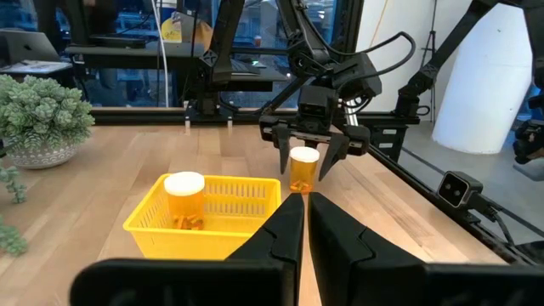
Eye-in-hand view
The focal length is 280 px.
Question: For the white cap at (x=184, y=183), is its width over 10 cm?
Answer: no

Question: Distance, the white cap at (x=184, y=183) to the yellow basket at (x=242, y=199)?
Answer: Approximately 8.3 cm.

